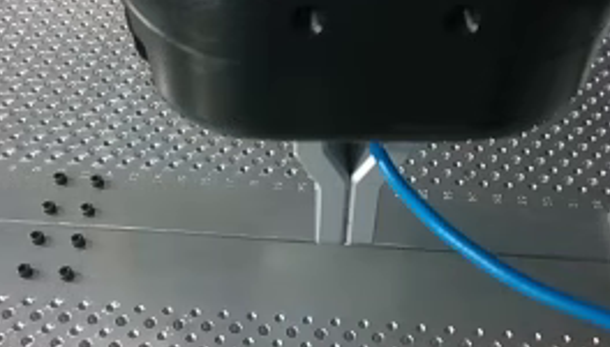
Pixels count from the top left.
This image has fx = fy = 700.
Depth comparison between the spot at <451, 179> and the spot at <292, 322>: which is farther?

the spot at <451, 179>

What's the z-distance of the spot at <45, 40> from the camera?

690 mm

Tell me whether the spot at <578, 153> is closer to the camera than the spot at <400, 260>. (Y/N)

N

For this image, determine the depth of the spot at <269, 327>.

489 mm

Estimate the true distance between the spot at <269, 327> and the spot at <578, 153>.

315 mm

